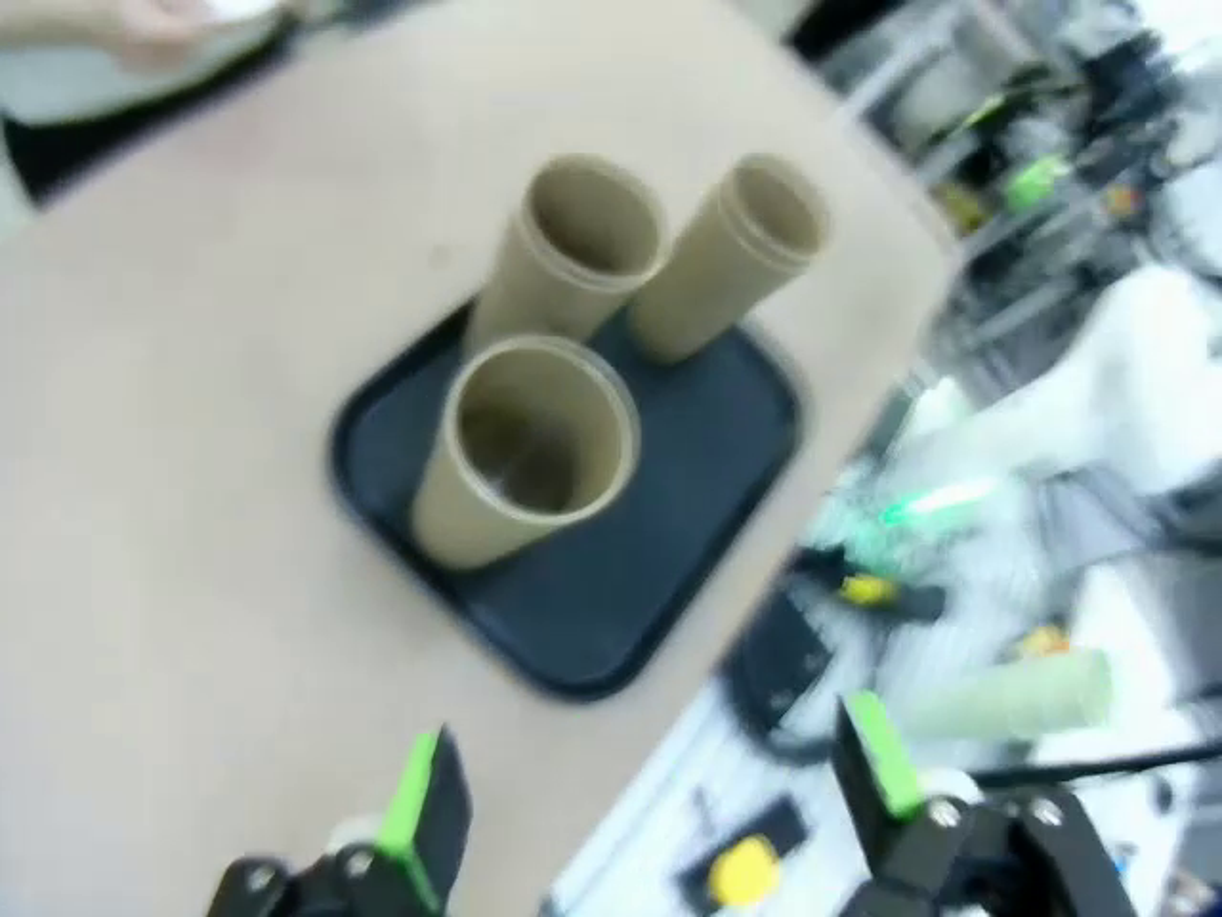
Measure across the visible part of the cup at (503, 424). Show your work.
True span ≈ 8.4 cm
Opposite edges: (474, 357), (551, 532)
Span in the image = √((551 - 474)² + (532 - 357)²) = 191 px
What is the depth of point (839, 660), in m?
0.729
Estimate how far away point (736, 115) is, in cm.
67.4
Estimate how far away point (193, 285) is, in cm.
39.4
